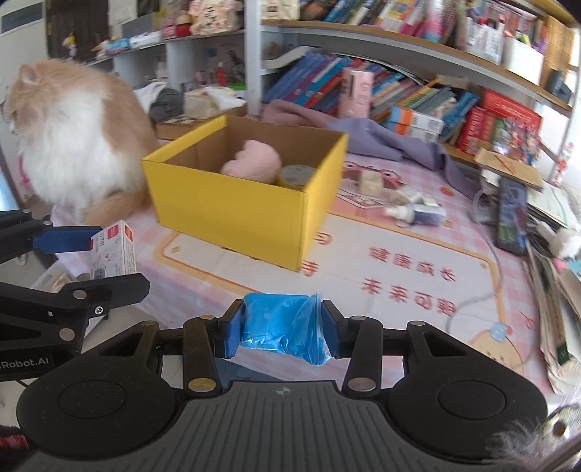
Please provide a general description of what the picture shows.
A black gripper holds a crumpled blue plastic item in front of a cloth-covered table bearing a yellow box, with a fluffy cat to the left and crowded shelves behind.
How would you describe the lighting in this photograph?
Bright and fairly even.
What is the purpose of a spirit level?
A spirit level is used to check whether a surface is horizontal or vertical.
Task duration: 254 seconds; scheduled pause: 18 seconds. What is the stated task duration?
The stated task duration is 254 seconds.
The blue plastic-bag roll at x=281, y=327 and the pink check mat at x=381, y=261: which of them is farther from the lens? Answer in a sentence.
I think the pink check mat.
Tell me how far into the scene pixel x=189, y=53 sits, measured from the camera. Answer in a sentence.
Pixel x=189, y=53 sits about 87 cm away.
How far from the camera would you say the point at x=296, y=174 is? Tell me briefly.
About 45 cm.
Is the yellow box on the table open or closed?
The yellow box is open at the top.
